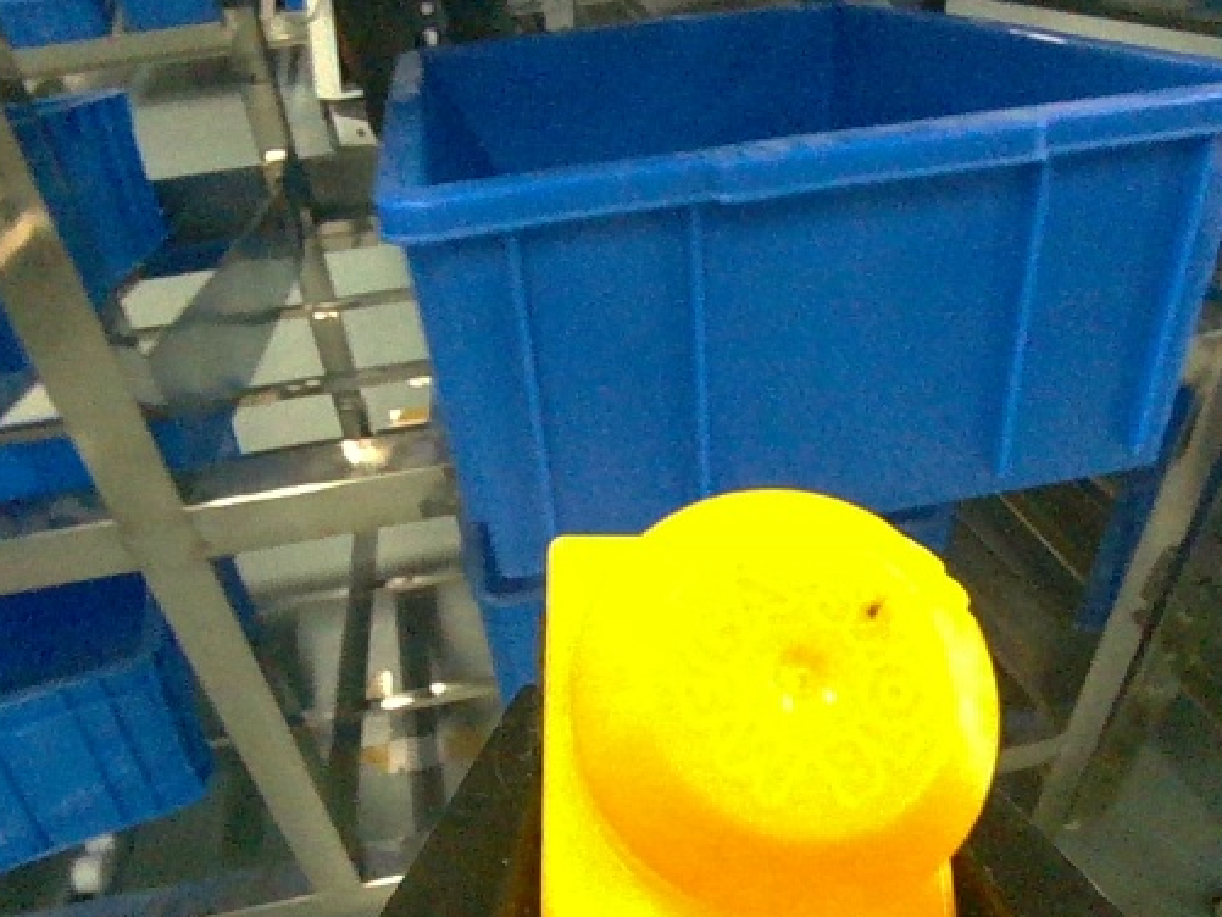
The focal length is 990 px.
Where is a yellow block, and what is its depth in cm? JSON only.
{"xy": [767, 774], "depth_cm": 6.4}
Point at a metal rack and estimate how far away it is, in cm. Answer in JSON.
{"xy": [79, 410], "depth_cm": 48.3}
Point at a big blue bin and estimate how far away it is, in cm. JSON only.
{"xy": [840, 264], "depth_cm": 36.9}
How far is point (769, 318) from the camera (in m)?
0.377
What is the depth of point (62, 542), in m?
0.528
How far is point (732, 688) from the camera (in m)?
0.065
